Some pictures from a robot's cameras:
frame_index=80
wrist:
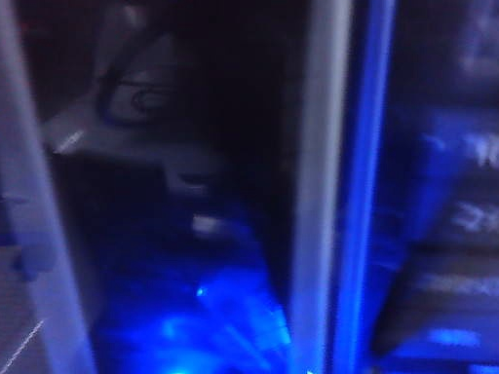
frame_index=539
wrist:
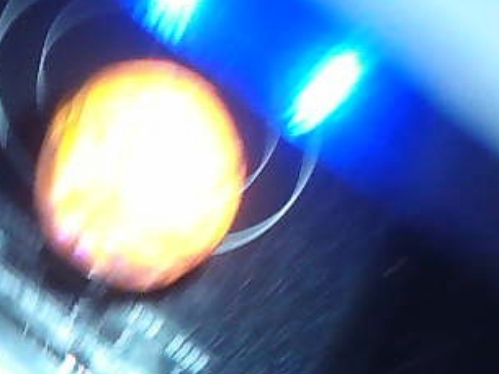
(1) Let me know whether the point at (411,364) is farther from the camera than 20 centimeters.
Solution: Yes
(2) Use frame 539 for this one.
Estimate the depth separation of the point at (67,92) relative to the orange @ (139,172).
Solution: 8.3 centimeters
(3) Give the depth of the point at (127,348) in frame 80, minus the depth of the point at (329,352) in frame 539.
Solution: -23.0 centimeters
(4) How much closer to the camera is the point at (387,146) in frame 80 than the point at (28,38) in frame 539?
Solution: 26.2 centimeters
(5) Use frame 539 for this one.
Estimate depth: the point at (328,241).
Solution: 35.1 centimeters
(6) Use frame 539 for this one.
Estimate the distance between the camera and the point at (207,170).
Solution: 25.2 centimeters
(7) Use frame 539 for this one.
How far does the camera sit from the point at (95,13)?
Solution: 35.2 centimeters
